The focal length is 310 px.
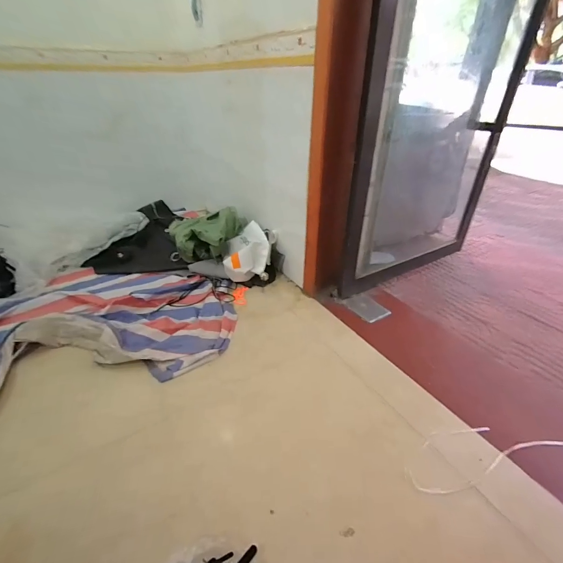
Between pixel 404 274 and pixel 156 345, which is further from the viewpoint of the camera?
pixel 404 274

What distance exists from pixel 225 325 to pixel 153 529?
0.664m

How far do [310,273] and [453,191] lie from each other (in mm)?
1323

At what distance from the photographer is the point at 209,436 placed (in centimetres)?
103.6

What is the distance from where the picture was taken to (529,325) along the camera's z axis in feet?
4.387

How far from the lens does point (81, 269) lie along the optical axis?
1663 millimetres

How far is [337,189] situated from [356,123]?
23.3 cm

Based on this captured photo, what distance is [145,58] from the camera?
179.4 centimetres

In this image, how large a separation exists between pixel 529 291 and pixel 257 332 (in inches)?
56.92

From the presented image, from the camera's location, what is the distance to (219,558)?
649 mm

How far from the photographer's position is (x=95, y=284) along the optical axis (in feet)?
5.058

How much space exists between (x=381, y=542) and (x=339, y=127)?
1186 mm

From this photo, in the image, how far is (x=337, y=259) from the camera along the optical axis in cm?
134.0

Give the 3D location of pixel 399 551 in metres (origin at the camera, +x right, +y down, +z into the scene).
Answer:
(0.254, 0.583, 0.668)

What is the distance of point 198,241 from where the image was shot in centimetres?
157.3

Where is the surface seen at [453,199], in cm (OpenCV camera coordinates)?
(115.4, -55.0, 206.9)

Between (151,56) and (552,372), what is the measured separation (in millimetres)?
2487

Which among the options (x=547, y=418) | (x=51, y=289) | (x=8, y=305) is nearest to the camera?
(x=547, y=418)

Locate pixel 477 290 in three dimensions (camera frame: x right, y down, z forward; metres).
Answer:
(1.035, 0.047, 1.634)

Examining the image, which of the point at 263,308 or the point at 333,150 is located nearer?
the point at 333,150

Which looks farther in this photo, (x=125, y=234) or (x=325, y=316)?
(x=125, y=234)

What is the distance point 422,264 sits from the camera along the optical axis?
1814 mm

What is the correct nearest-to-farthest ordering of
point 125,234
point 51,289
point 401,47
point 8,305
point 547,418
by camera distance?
1. point 547,418
2. point 401,47
3. point 8,305
4. point 51,289
5. point 125,234
